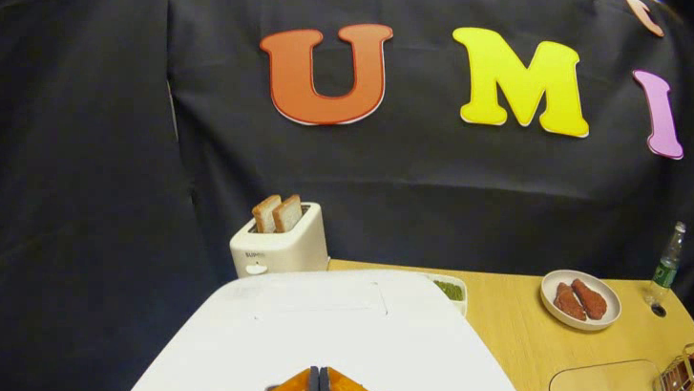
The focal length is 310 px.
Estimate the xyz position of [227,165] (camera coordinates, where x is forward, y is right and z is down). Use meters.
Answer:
(0.743, -0.303, -0.096)

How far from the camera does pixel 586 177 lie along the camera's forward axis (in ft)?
1.904

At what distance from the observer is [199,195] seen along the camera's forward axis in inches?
29.59

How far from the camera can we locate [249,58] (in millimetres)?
670

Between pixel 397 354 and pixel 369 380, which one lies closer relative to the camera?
pixel 369 380

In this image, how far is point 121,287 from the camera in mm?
553

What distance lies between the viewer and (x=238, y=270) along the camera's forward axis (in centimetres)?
45.2

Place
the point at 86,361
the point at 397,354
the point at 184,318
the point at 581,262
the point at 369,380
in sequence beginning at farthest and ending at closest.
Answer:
the point at 184,318, the point at 581,262, the point at 86,361, the point at 397,354, the point at 369,380

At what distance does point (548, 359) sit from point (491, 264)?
0.373m

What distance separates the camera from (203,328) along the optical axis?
0.653ft

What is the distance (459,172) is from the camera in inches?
25.76

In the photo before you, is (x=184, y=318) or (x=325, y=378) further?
(x=184, y=318)

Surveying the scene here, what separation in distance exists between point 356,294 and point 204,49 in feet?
2.548

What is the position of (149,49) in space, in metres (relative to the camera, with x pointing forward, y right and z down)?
(0.575, -0.484, -0.461)

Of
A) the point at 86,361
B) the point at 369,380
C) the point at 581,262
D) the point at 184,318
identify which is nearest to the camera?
the point at 369,380

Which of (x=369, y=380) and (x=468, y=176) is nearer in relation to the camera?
(x=369, y=380)

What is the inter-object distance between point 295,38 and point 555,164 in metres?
0.693

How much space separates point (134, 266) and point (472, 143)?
85.4 centimetres

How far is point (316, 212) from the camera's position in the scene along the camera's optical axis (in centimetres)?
57.3

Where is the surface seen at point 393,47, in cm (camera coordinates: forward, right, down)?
(62.1, 10.9, -39.2)

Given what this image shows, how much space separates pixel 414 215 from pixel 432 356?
1.775ft

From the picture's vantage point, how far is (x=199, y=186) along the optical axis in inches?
29.45

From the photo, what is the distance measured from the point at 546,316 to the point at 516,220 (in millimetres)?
287
